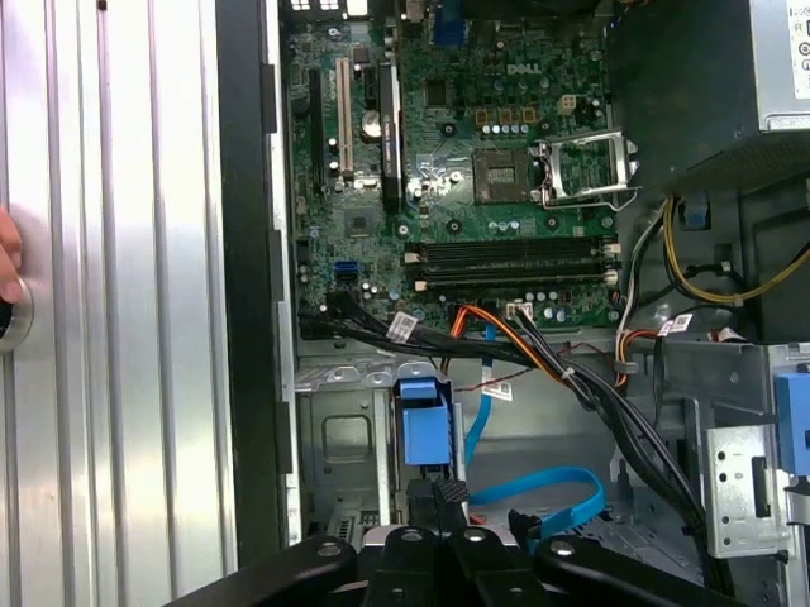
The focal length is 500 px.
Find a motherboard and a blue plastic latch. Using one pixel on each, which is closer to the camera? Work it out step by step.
Motherboard: pixel (420, 127), depth ≈ 38.4 cm
Blue plastic latch: pixel (791, 385), depth ≈ 22.8 cm
Comparison: 22.8 < 38.4
Answer: blue plastic latch
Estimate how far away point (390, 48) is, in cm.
38.2
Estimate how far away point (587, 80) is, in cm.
38.8
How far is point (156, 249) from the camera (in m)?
0.392
